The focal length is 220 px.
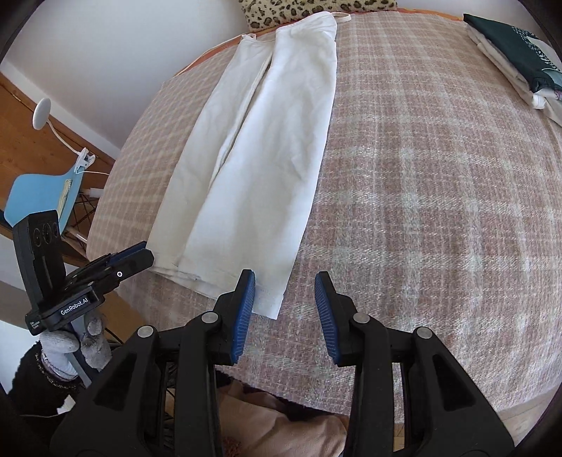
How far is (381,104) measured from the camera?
0.161 metres

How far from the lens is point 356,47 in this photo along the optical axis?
209mm

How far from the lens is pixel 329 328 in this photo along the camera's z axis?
80 mm

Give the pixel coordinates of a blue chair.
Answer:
(38, 189)

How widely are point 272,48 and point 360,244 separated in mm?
321

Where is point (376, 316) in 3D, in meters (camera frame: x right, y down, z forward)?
(0.056, 0.056, 0.113)

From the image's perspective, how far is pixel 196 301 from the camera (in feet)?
0.551

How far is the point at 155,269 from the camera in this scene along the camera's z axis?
195mm

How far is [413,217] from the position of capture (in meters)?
0.123

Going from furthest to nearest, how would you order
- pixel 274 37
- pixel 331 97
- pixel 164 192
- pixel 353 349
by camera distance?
pixel 274 37
pixel 164 192
pixel 331 97
pixel 353 349

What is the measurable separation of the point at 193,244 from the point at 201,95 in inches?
11.41

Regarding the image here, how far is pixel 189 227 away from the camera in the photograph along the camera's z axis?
7.74 inches

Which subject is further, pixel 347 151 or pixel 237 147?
pixel 237 147

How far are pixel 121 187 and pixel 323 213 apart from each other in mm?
398

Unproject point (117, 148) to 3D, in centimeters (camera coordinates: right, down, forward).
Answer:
(-129.5, -58.0, 127.0)

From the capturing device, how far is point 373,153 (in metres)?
0.150

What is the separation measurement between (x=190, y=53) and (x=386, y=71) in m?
0.706
